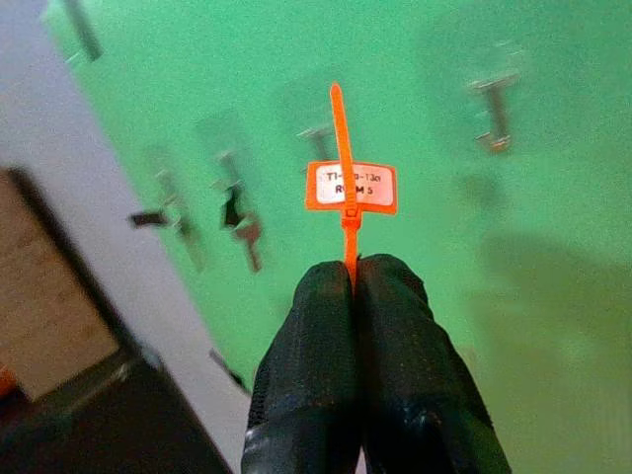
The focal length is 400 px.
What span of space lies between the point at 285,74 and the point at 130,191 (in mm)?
290

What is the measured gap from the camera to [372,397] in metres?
0.063

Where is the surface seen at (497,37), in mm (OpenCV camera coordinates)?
(59, -63, 129)

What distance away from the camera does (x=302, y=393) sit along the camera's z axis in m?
0.058

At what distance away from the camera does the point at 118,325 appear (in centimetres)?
82.4

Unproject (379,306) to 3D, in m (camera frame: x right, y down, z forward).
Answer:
(0.012, 0.014, 0.075)

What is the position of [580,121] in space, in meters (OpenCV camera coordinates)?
(0.083, -0.035, 0.125)

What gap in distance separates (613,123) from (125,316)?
2.884 ft

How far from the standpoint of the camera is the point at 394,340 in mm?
67

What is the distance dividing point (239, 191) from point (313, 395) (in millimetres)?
235

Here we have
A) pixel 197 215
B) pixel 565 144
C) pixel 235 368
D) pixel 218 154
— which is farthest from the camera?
pixel 235 368

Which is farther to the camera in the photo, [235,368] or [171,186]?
[235,368]

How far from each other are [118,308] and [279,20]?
2.624ft

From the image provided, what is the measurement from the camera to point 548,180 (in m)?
0.138

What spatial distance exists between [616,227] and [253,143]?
186 millimetres

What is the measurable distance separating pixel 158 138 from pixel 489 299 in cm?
27.4

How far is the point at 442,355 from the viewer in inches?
2.59

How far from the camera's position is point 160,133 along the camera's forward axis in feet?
1.041

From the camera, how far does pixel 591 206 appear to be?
133 millimetres

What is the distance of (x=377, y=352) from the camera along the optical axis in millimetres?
67

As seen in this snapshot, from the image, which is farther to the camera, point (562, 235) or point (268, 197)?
point (268, 197)

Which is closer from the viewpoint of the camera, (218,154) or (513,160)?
(513,160)

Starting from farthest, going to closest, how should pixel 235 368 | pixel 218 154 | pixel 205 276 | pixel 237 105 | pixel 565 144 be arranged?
pixel 235 368, pixel 205 276, pixel 218 154, pixel 237 105, pixel 565 144
